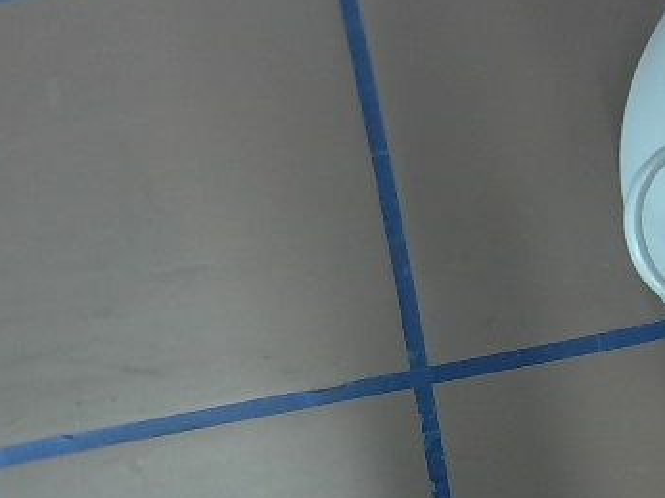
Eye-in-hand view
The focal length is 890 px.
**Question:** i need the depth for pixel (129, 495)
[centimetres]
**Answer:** 47.0 centimetres

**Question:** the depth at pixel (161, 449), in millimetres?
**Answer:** 470 millimetres

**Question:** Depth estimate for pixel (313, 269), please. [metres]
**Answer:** 0.469 metres

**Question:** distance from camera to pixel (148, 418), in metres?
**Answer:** 0.470 metres

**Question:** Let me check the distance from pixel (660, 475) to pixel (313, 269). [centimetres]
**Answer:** 22.1 centimetres

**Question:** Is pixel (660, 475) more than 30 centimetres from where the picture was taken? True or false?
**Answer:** true

